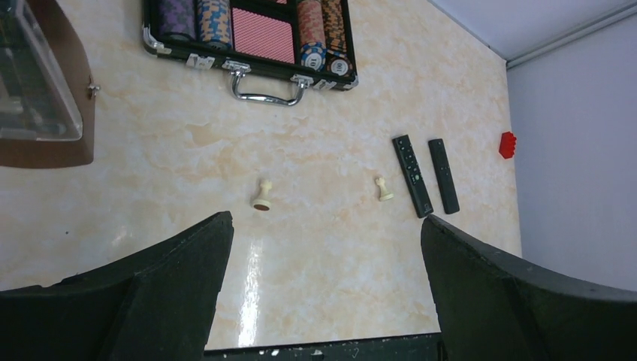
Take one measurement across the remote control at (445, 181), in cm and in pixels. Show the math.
True size ≈ 14.9 cm
Edges: (435, 139), (453, 213)
Size in pixels = √((453 − 435)² + (213 − 139)²) = 76 px
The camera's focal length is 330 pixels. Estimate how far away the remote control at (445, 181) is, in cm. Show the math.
Depth = focal length × true size ÷ size in pixels = 330 × 14.9 ÷ 76 = 64.7 cm
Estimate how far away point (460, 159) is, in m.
0.701
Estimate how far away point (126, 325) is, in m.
0.070
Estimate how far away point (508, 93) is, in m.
0.954
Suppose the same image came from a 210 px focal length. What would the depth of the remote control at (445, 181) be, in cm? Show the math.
Depth = focal length × true size ÷ size in pixels = 210 × 14.9 ÷ 76 = 41.2 cm
